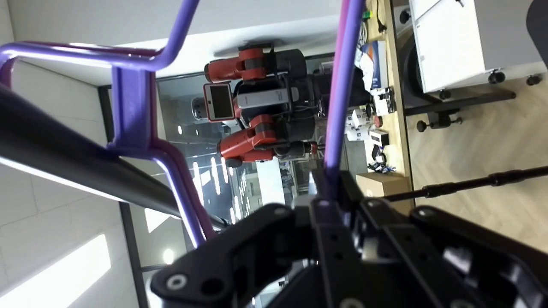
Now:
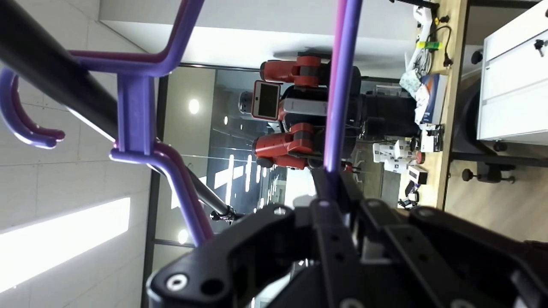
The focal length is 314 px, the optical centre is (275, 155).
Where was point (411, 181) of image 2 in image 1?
[375, 145]
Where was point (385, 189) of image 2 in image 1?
[350, 157]
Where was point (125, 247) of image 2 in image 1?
[113, 286]
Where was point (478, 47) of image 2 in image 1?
[404, 7]
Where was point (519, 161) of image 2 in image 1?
[463, 103]
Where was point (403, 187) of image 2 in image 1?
[369, 152]
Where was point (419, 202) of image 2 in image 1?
[387, 163]
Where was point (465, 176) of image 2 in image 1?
[419, 128]
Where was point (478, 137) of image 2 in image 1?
[425, 90]
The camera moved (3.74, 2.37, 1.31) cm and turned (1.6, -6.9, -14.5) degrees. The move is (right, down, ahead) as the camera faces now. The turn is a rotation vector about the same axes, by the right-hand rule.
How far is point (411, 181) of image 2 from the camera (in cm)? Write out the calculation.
Match in image 1: (375, 145)
Lens distortion: small
Without the rotation = (375, 145) rotated by (-1.6, 6.9, 14.5) degrees = (416, 185)
Parallax in x = 416 − 411 = 5 px, too small to triangulate
Depth ≈ 168.4 cm
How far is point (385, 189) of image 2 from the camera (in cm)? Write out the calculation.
Match in image 1: (350, 157)
Lens distortion: small
Without the rotation = (350, 157) rotated by (-1.6, 6.9, 14.5) degrees = (387, 190)
Parallax in x = 387 − 385 = 2 px, too small to triangulate
Depth ≈ 421.2 cm
